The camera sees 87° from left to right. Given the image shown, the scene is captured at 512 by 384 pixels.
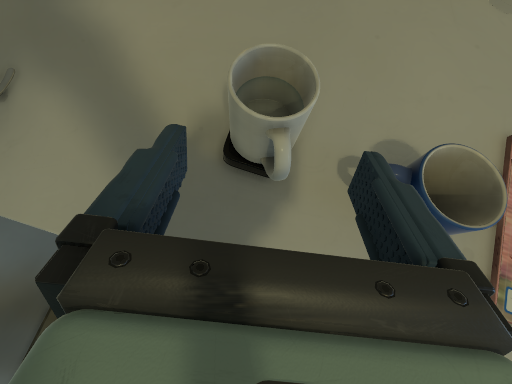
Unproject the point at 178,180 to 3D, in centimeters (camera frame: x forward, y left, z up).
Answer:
(13.6, 3.9, 0.6)

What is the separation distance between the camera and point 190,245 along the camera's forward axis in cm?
6.6

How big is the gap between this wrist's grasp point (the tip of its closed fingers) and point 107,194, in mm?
87

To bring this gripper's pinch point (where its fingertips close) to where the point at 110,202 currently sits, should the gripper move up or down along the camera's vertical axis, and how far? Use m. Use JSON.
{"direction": "down", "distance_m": 0.021}

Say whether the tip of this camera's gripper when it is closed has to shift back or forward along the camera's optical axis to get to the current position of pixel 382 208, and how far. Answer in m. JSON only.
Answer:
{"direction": "back", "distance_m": 0.033}

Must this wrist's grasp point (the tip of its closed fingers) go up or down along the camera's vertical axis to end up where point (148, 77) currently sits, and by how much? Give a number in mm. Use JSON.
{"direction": "up", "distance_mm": 131}

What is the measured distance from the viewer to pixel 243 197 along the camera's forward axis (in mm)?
314

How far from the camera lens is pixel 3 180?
29.7cm

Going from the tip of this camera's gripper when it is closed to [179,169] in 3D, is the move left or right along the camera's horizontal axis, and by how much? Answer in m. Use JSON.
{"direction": "left", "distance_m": 0.048}

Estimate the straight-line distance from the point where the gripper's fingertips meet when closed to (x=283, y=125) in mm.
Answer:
85

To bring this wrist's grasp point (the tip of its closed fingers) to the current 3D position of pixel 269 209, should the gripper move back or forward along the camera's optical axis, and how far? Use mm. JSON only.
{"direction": "forward", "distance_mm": 160}

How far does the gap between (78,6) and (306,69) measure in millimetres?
355

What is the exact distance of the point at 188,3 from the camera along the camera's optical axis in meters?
0.397

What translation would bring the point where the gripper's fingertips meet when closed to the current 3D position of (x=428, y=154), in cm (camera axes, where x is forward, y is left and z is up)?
(8.8, -14.4, 1.6)

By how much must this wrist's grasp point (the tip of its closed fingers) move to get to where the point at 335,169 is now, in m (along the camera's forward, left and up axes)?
(0.183, -0.089, 0.010)

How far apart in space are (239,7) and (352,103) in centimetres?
22.2

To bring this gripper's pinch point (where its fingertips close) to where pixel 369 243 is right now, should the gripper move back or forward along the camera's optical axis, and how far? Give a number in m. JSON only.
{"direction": "back", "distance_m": 0.030}

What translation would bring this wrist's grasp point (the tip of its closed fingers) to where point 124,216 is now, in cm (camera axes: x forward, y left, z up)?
(-6.8, 5.0, -2.5)

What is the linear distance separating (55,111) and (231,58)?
0.755 ft

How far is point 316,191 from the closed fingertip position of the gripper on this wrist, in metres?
0.184
